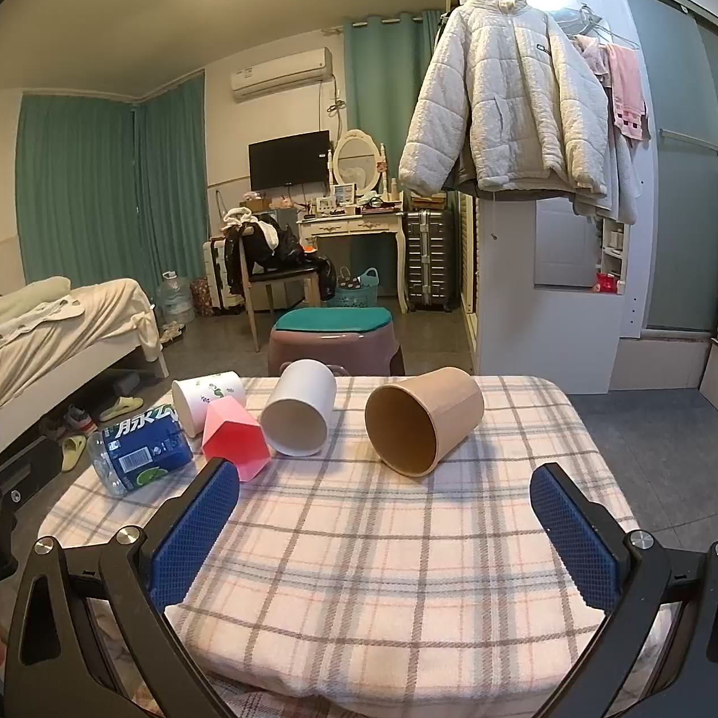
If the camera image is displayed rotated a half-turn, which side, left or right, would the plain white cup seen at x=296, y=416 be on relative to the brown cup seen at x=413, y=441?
right
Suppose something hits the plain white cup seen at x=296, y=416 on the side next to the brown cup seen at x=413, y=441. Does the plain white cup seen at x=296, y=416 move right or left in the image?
left
